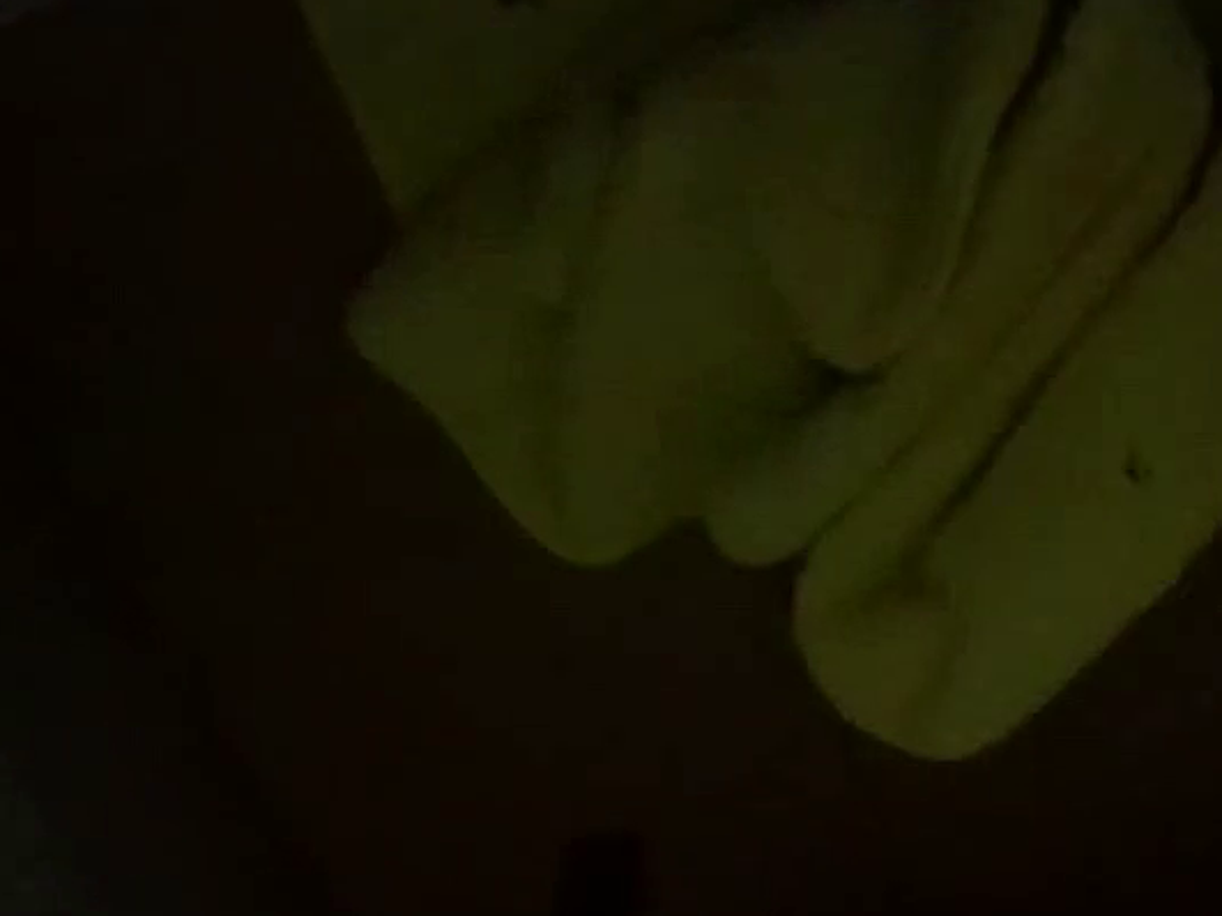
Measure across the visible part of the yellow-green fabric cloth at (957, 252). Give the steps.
Physical span ≈ 14.3 cm
Edges: (750, 25), (1213, 531)
Apparent span = sqrt((1213 - 750)^2 + (531 - 25)^2) = 686 px
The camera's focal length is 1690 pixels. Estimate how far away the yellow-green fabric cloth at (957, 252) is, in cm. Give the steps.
Depth = focal length * physical span / apparent span = 1690 * 14.3 / 686 = 35.2 cm
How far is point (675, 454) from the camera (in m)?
0.374
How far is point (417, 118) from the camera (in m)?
0.360
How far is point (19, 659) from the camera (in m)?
0.385
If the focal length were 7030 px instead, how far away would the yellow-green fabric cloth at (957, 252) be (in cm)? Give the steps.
Depth = focal length * physical span / apparent span = 7030 * 14.3 / 686 = 146.5 cm
